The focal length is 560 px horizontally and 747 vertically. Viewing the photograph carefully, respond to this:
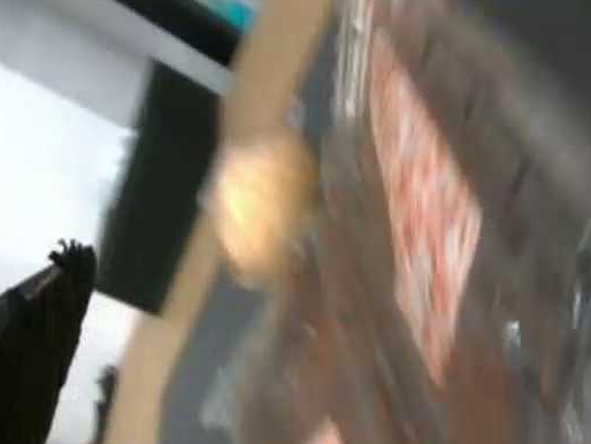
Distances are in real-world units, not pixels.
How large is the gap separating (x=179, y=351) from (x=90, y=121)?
30.8 cm

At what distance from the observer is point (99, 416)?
2.878 ft

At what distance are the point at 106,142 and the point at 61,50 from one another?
0.470 feet

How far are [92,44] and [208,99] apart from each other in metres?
0.262

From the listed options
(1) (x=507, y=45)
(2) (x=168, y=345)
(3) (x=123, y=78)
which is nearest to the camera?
(1) (x=507, y=45)

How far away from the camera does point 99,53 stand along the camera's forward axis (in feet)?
2.794

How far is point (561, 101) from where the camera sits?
7.66 inches

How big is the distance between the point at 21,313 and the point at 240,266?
0.911 feet

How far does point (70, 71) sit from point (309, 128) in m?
0.525

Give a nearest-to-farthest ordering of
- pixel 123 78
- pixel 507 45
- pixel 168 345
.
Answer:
pixel 507 45, pixel 168 345, pixel 123 78

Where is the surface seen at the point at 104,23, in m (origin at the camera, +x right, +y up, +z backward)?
(-0.307, 0.239, -0.906)

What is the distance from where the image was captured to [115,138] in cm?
75.4

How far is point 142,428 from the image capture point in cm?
65.0

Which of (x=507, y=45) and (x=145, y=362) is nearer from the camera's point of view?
(x=507, y=45)

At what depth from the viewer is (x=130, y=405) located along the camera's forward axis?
2.451 feet

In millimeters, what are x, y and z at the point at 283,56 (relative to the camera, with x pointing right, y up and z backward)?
(-10, 106, -485)

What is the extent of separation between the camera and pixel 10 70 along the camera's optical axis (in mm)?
724

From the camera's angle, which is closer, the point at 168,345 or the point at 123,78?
the point at 168,345

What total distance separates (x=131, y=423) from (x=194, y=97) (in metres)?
0.328

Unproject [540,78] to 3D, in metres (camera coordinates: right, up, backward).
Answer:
(0.089, 0.039, -0.206)

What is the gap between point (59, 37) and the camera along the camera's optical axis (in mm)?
822

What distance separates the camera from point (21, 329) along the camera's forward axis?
3.74 inches
